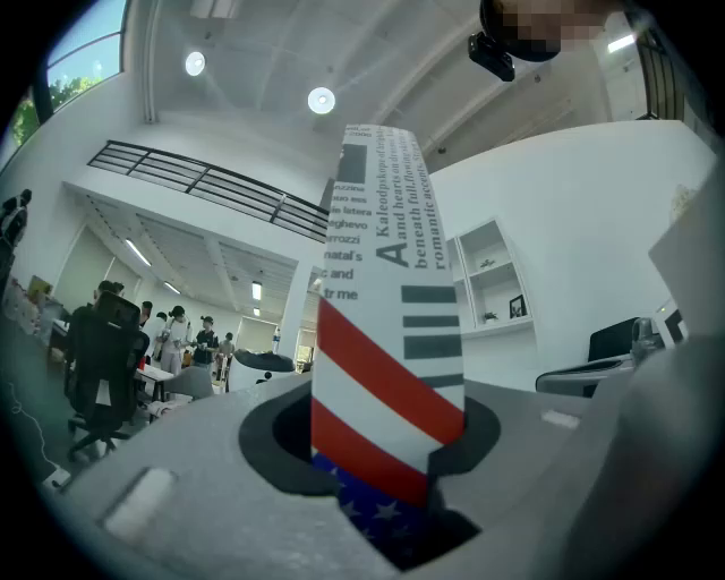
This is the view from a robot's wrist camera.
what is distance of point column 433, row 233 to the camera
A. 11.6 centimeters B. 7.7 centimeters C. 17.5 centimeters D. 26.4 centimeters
B.
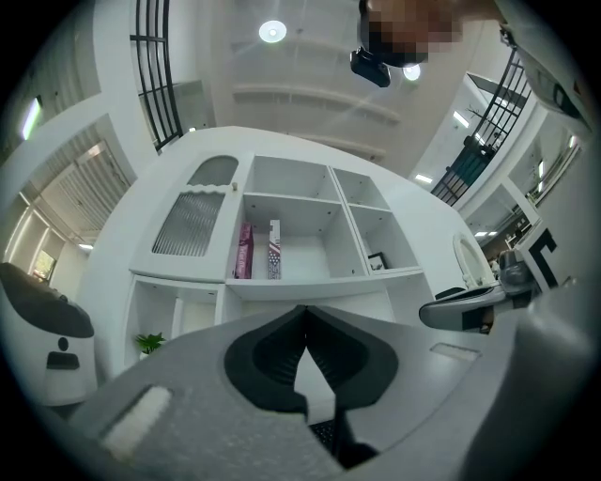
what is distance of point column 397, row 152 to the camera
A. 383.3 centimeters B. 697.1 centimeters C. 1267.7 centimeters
A.
